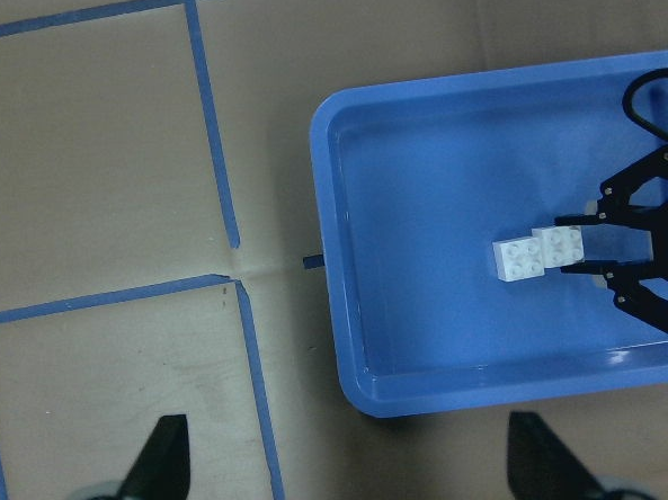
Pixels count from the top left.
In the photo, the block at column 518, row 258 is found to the right of the gripper.
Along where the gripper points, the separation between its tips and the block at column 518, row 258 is 10.6 inches.
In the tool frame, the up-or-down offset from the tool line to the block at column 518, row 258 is 0.3 inches up.
